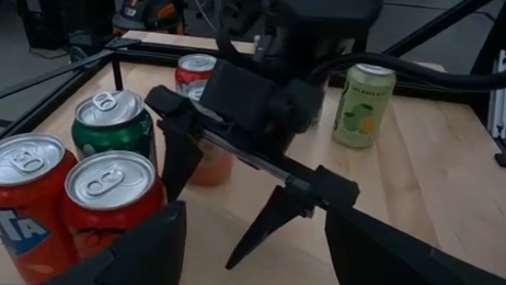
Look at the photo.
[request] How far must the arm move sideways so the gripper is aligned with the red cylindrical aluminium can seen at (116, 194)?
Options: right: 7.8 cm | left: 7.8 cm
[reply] left: 7.8 cm
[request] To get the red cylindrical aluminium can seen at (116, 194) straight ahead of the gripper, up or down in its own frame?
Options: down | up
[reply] down
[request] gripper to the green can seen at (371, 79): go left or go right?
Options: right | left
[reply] right
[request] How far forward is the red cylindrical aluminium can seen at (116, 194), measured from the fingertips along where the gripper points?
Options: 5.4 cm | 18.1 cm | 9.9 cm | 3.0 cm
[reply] 9.9 cm
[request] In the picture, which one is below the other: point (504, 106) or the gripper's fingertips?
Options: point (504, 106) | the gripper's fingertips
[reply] the gripper's fingertips
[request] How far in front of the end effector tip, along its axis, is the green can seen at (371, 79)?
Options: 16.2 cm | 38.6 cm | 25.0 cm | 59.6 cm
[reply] 38.6 cm
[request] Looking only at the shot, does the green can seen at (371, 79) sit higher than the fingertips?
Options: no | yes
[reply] yes
